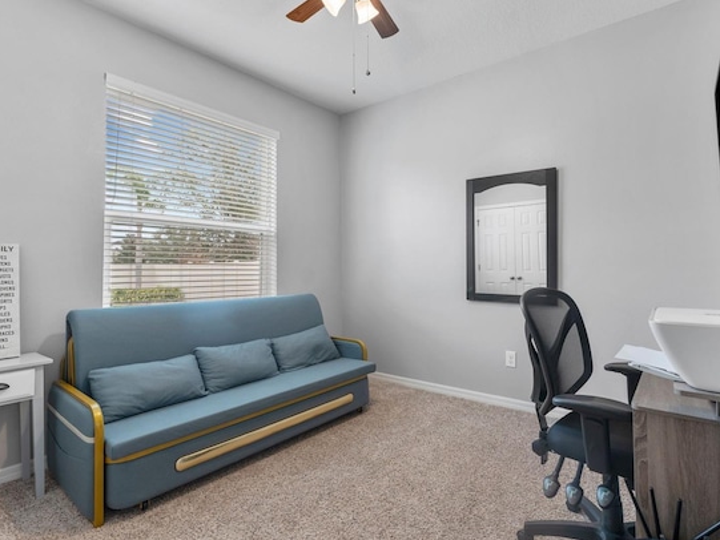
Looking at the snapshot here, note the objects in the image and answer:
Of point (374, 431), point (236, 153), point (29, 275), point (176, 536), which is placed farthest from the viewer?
point (236, 153)

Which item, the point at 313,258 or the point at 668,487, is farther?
the point at 313,258

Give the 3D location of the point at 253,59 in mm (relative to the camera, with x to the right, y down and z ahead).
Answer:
(-834, -1652, 3103)

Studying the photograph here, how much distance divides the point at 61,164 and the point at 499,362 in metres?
3.32

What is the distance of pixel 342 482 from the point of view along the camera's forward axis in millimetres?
2101

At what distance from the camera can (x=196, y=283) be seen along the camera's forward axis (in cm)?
303

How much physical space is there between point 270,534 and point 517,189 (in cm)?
277

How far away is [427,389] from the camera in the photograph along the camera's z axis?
362 cm

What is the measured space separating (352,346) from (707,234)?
98.7 inches

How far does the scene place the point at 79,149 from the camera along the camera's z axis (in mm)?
2403

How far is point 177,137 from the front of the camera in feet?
9.43

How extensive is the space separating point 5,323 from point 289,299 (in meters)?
1.82

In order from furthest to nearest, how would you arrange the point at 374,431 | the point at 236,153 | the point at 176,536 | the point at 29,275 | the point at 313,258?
the point at 313,258 > the point at 236,153 > the point at 374,431 > the point at 29,275 > the point at 176,536

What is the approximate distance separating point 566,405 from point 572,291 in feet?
5.97

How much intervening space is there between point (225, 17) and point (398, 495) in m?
3.05

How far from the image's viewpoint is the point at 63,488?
2016 mm

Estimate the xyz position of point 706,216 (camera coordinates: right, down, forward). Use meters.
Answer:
(2.07, -0.32, 2.38)

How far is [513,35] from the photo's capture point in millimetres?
2814

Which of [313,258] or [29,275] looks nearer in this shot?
[29,275]

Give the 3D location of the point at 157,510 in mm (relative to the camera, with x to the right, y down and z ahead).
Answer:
(-956, 1136, 1856)

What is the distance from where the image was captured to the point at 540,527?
1.57 m

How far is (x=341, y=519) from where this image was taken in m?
1.79

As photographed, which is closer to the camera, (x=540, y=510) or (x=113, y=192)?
(x=540, y=510)
